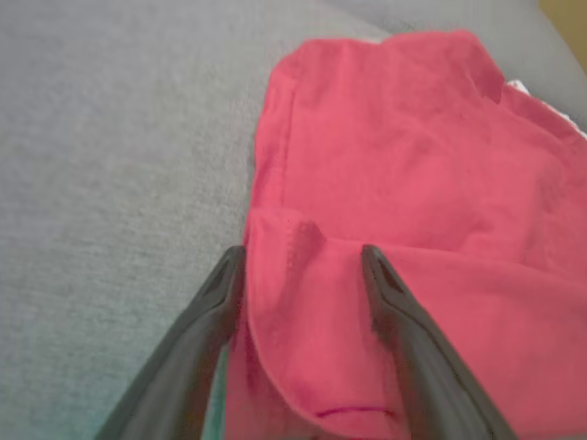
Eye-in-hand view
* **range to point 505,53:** 43.8 centimeters.
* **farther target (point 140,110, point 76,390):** Point 140,110.
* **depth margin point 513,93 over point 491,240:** 9.6 centimeters.
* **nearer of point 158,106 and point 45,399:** Point 45,399.
